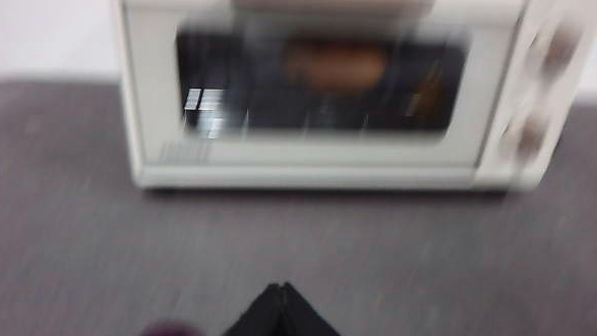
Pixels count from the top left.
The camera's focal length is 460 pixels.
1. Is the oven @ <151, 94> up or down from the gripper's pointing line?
It's up in the gripper's frame.
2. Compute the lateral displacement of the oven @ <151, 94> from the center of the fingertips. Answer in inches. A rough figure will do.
Close to 4 in left.
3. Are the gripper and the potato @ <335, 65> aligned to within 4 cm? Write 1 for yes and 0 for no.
0
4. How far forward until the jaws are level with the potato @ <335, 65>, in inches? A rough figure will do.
Estimated 10 in.
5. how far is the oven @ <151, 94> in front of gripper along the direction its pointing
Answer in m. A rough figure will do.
0.27 m ahead.
